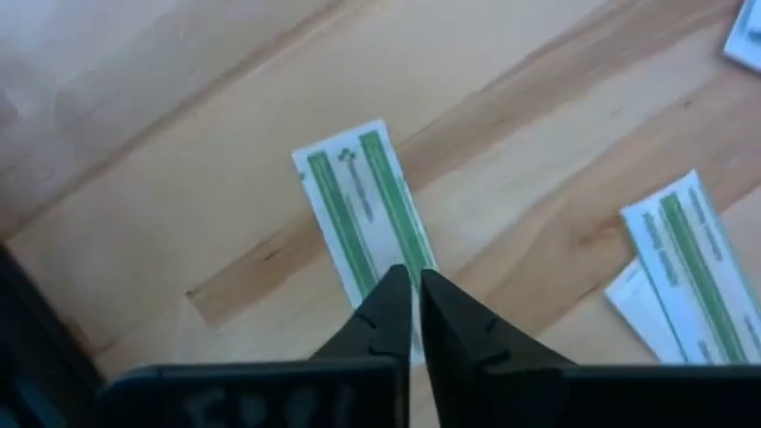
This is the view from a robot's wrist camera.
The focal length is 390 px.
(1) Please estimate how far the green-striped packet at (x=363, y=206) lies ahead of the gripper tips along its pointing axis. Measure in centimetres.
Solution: 3.6
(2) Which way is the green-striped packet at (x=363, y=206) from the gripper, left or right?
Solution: left
